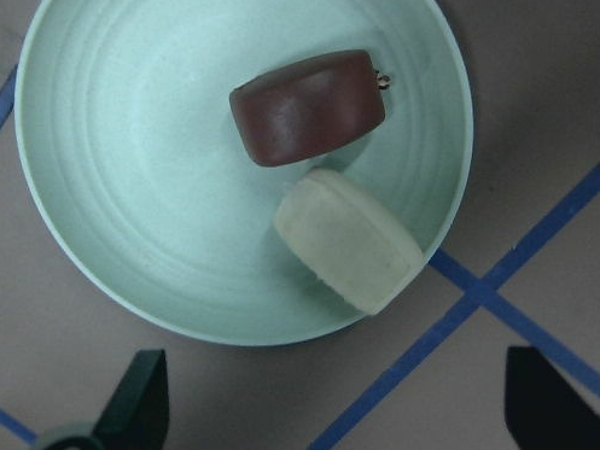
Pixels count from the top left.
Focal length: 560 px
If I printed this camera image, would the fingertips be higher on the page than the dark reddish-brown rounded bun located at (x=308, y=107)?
no
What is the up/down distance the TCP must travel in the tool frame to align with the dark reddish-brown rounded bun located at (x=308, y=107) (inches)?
up: 2.9 in
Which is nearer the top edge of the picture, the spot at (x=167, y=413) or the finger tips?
the finger tips
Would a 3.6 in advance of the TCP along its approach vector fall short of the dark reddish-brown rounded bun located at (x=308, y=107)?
no
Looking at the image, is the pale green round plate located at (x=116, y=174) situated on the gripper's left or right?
left
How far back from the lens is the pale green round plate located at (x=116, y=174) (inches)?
~10.5 in
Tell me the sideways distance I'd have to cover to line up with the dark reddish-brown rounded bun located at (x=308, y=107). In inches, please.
left: 0.2 in
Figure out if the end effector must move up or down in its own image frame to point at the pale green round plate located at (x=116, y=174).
up
